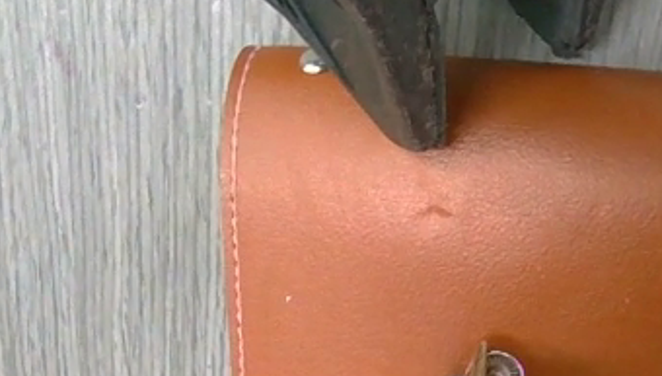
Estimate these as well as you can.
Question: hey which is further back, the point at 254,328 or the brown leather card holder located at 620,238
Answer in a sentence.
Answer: Between the point at 254,328 and the brown leather card holder located at 620,238, the object deeper in the scene is the point at 254,328.

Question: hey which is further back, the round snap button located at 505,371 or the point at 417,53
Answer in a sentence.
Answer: Between the round snap button located at 505,371 and the point at 417,53, the object deeper in the scene is the round snap button located at 505,371.

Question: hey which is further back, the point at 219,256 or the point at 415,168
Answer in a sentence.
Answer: Between the point at 219,256 and the point at 415,168, the object deeper in the scene is the point at 219,256.

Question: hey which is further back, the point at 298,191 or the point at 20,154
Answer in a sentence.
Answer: Between the point at 298,191 and the point at 20,154, the object deeper in the scene is the point at 20,154.

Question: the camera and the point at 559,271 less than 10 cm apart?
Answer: no

